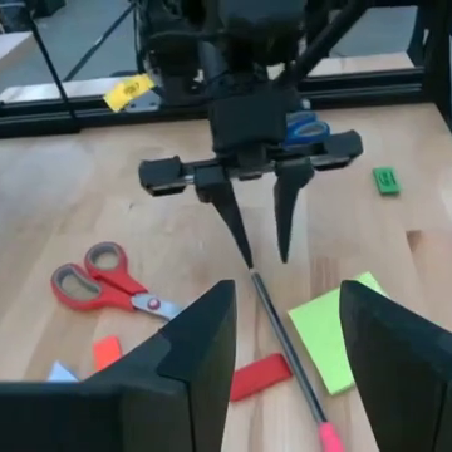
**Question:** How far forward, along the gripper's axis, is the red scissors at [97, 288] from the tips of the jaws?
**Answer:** 23.9 cm

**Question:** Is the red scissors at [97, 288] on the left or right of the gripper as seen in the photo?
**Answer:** left

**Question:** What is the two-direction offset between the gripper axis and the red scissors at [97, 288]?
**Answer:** left 15.6 cm; down 12.4 cm

